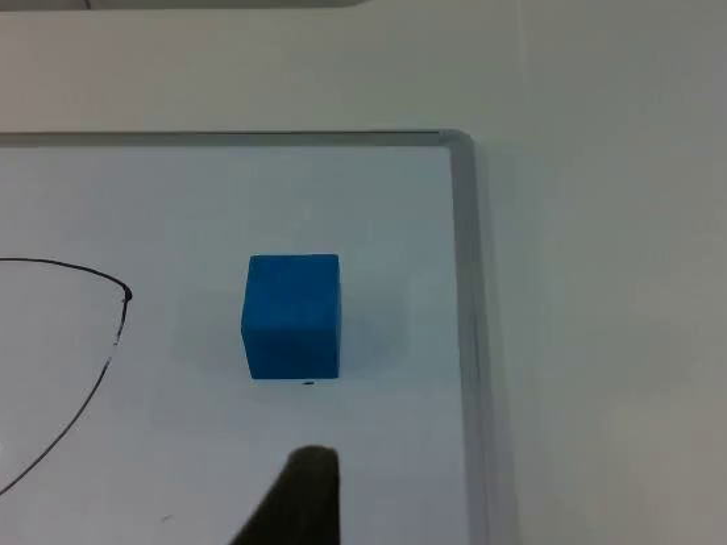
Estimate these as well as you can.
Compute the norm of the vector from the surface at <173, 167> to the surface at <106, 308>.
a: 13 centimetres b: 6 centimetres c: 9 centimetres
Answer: a
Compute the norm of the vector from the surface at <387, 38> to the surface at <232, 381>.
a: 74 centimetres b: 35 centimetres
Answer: b
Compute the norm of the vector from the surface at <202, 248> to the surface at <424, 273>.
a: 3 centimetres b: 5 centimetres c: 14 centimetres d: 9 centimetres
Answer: c
